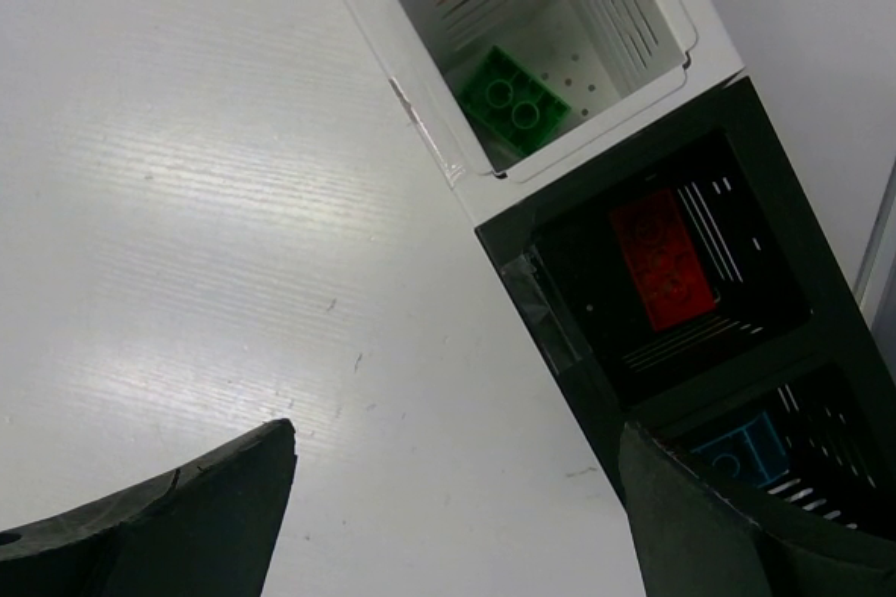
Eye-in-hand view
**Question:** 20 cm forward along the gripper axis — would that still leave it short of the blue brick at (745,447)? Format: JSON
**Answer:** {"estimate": false}

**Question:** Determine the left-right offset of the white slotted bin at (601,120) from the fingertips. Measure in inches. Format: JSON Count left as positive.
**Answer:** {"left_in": -1.9}

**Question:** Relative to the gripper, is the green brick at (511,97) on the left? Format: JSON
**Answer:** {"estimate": false}

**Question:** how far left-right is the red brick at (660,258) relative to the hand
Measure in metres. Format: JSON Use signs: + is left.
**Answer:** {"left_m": -0.095}

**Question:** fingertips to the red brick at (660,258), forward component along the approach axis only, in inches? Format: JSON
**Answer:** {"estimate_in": 5.8}

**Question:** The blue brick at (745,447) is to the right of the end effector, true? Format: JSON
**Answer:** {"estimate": true}

